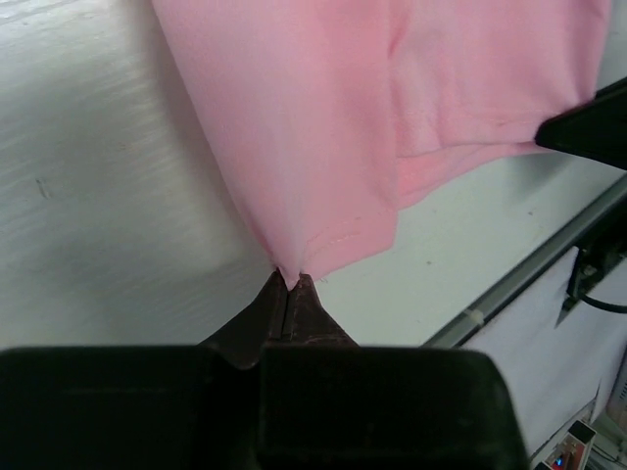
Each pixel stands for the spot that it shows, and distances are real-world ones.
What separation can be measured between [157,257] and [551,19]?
22.1cm

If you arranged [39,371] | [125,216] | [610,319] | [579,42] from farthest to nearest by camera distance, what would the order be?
[610,319] → [579,42] → [125,216] → [39,371]

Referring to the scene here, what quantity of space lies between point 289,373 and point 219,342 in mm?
52

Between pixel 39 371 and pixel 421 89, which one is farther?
pixel 421 89

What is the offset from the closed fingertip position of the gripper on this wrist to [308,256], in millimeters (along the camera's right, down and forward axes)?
(6, -9, 18)

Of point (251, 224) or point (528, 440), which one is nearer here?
point (251, 224)

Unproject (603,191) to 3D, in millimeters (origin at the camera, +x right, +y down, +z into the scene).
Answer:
(273, -43, 348)

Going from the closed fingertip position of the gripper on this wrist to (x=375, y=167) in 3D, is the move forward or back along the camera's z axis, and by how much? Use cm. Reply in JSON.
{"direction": "forward", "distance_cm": 2.2}

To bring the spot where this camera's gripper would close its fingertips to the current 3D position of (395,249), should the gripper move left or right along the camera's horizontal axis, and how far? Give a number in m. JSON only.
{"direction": "right", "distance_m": 0.055}

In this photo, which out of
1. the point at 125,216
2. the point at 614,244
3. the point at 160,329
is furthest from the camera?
the point at 614,244

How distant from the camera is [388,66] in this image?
0.514 feet

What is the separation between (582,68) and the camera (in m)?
0.202

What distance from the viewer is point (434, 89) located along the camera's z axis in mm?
176

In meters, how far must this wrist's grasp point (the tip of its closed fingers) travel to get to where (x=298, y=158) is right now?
0.048

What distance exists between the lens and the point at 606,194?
352 millimetres

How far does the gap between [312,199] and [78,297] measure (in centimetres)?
9.3

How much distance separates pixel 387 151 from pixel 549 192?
0.189 meters

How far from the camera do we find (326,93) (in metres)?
0.148

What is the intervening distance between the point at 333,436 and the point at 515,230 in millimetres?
296

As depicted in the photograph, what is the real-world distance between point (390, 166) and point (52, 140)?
128mm

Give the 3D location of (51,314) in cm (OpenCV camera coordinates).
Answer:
(-8.5, 2.5, 12.7)

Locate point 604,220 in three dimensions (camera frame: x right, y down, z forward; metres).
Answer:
(0.279, -0.017, 0.355)

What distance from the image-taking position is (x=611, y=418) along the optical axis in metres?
0.781

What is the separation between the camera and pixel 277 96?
0.135m

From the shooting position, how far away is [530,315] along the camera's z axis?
0.352m

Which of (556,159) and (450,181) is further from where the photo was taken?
(556,159)

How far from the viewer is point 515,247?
0.293m
